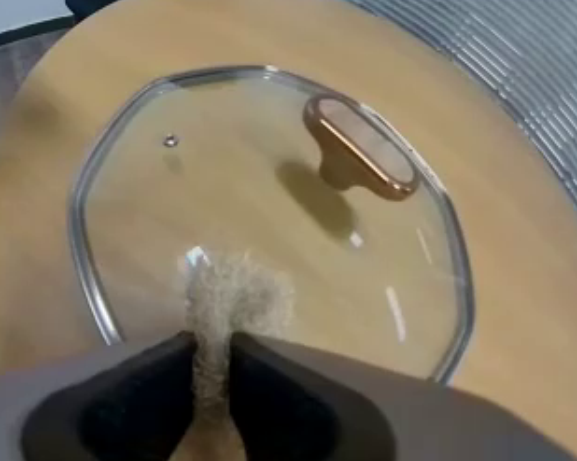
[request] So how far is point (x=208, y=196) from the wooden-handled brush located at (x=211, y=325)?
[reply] 0.096 m
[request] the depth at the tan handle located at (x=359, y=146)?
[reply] 0.145 m
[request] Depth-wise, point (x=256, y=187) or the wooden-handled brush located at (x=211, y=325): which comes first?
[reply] the wooden-handled brush located at (x=211, y=325)
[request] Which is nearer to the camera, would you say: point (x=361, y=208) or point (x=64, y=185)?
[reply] point (x=64, y=185)
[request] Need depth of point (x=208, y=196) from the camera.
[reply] 0.176 m
